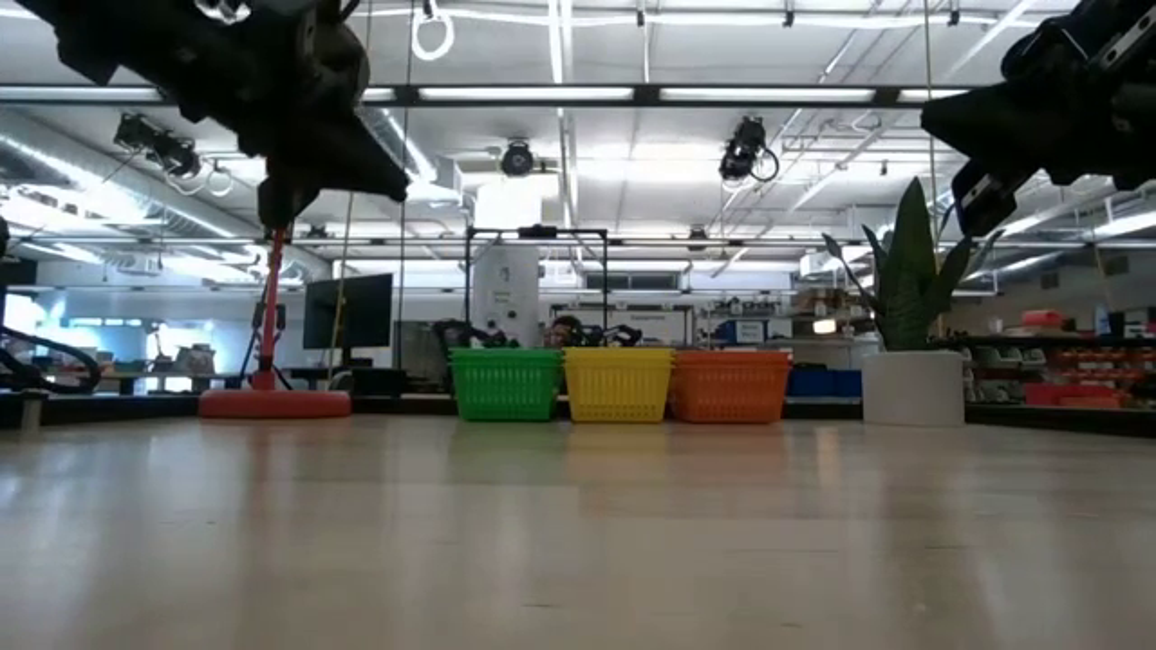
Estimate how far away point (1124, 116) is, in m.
0.347
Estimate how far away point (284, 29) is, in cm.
30.9
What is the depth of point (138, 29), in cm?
35.6
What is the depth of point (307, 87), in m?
0.362
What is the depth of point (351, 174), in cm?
39.7
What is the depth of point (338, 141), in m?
0.374
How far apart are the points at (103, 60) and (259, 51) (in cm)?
14.3
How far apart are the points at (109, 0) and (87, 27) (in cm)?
2.4
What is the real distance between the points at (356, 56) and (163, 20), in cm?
11.7
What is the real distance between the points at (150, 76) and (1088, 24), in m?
0.594
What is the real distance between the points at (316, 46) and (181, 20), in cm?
7.7
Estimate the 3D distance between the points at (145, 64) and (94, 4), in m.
0.039
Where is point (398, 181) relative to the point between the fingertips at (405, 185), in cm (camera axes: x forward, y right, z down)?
-0.9, -0.2, 0.0
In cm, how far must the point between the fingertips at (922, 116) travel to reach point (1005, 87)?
4.7
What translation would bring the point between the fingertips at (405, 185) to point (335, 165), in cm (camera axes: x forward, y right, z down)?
-0.7, -4.6, -1.2
